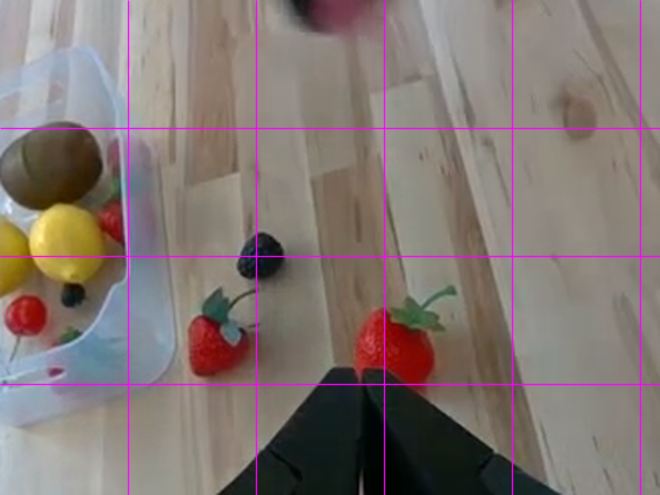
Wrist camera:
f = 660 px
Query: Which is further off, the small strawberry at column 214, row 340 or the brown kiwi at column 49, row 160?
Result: the brown kiwi
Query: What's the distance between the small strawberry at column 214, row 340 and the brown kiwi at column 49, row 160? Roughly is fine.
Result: 16 cm
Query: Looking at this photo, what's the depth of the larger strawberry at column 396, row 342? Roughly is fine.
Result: 29 cm
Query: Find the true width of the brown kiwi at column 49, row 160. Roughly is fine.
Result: 6 cm
